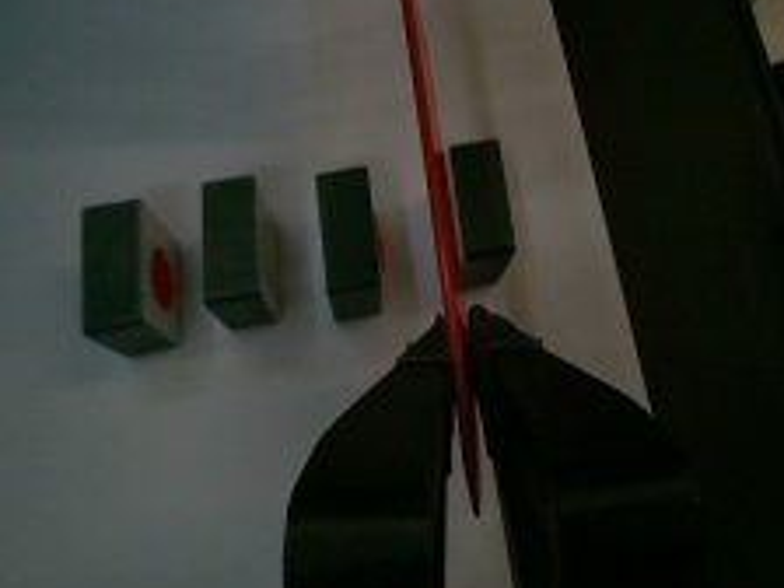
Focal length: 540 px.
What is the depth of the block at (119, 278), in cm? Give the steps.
Actual size ≈ 3.4 cm
Edges: (82, 278), (176, 278)
Size in pixels = 176 - 82 = 94 px
Depth = focal length · actual size / size in pixels = 540 · 3.4 / 94 = 19.5 cm
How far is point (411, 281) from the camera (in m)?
0.23
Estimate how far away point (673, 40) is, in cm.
26.7
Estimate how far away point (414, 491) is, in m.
0.07
